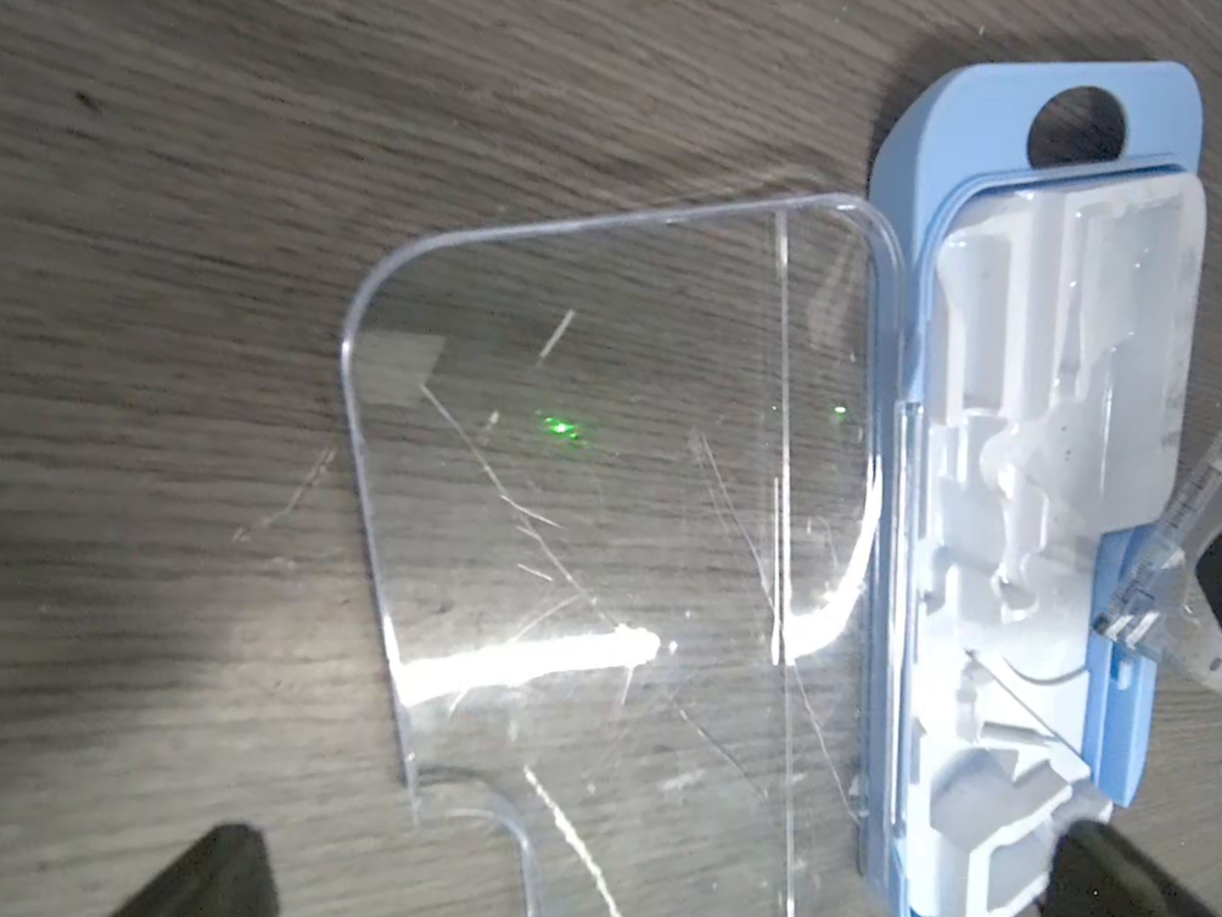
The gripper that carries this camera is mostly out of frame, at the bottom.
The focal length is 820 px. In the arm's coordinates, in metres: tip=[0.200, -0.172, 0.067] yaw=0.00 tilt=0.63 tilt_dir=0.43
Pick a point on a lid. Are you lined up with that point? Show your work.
Lid: pixel (617, 389)
Going straight down, the gripper lands at: (464, 676)
Gap right in the image ≈ 0.030 m
Gap up in the image ≈ 0.043 m
Image right, in the arm's axes = (cos(yaw), sin(yaw)) = (cos(0.00), sin(0.00)) = (1.000, 0.000)
Image up, in the arm's axes = (-sin(yaw), cos(yaw)) = (0.000, 1.000)
Move = gap right · image right + gap up · image up = 0.030 · (1.000, 0.000) + 0.043 · (0.000, 1.000) = (0.030, 0.043) m
Goal = tip + move = (0.200, -0.172) + (0.030, 0.043) = (0.230, -0.129) m
Length of the move = √(0.030² + 0.043²) = 0.052 m
Lined up (within 0.02 m)? 0.052 ≥ 0.02, so no
